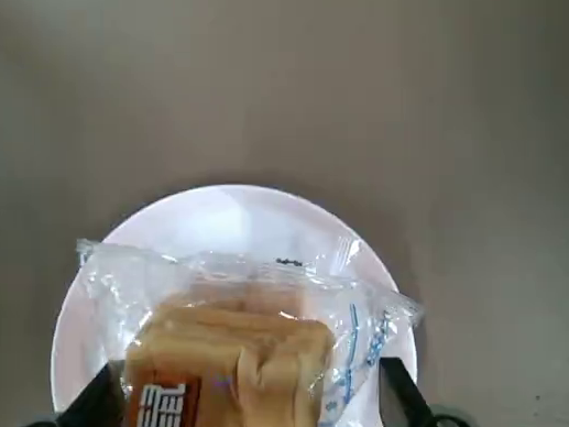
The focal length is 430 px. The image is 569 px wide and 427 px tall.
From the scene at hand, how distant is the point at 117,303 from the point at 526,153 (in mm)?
242

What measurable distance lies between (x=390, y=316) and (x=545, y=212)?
0.349 ft

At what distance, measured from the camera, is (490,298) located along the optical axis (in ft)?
0.770

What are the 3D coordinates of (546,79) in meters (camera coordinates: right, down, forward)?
(0.149, -0.076, 0.242)

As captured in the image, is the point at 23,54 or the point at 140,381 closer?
the point at 140,381

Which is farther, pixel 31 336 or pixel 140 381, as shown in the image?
pixel 31 336

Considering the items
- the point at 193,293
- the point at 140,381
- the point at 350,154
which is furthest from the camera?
the point at 350,154

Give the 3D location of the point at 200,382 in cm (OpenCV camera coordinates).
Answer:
(-2.6, 5.2, 13.2)

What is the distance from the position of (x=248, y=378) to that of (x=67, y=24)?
236 millimetres

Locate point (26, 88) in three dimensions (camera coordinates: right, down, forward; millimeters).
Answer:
(-154, -75, 251)

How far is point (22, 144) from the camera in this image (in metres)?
0.248

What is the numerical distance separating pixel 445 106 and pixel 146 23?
0.596ft

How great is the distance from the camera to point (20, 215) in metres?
0.245

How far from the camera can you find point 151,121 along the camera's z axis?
0.811 ft

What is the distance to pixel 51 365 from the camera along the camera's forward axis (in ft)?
0.726

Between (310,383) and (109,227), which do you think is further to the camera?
(109,227)

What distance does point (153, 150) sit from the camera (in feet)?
0.807

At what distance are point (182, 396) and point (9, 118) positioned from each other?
0.695 ft

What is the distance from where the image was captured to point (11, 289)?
242mm

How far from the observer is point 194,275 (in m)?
0.229

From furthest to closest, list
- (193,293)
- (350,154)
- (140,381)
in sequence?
(350,154)
(193,293)
(140,381)

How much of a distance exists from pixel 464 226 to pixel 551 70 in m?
0.103

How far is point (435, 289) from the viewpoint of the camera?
0.236 meters
